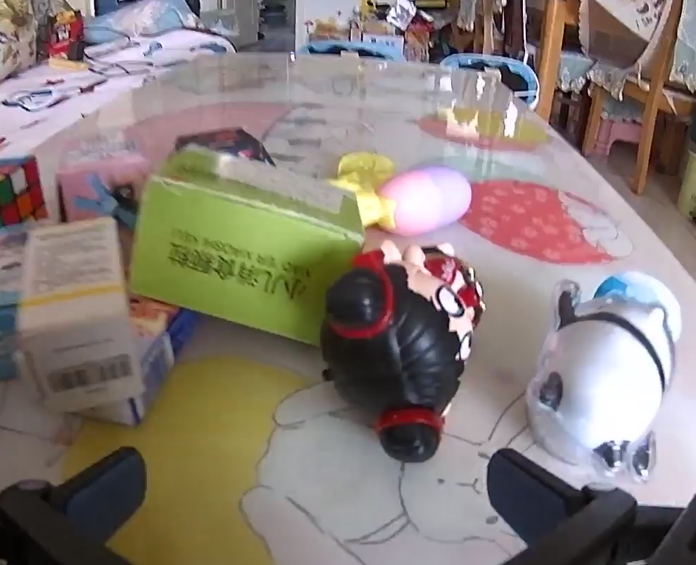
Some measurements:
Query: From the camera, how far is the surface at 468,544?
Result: Close to 5.3 in.
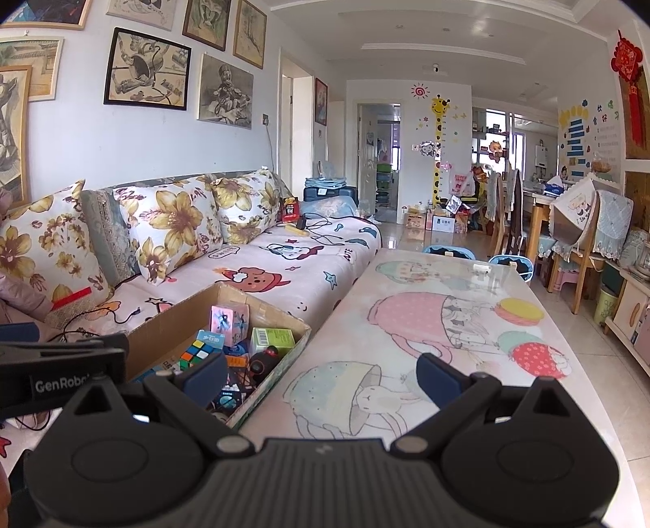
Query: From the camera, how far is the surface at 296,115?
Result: Close to 107.2 in.
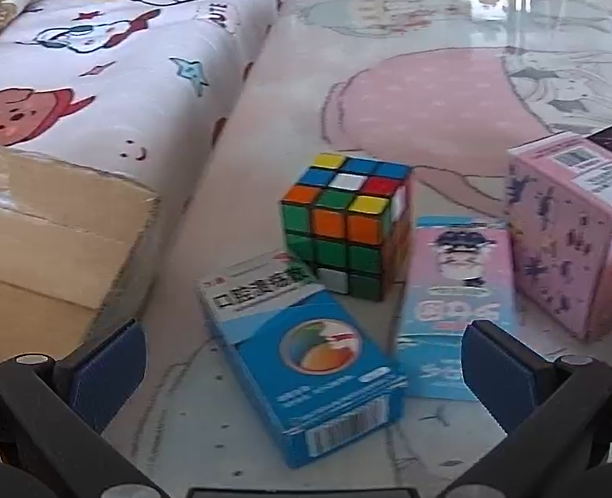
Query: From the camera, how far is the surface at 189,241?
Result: Close to 12.5 in.
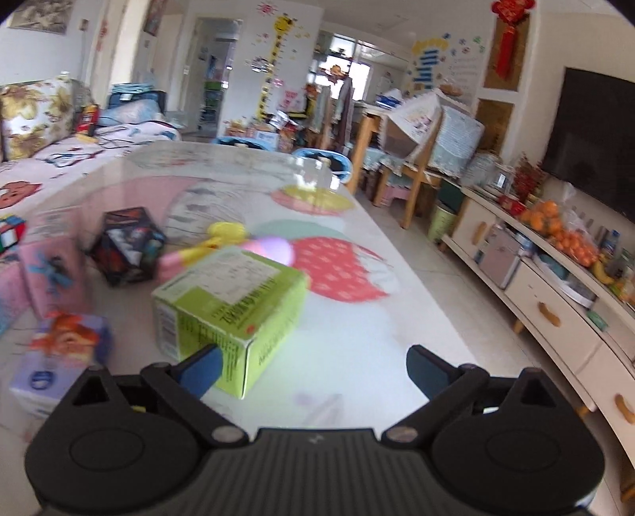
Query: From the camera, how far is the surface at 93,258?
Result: Close to 7.1 in.
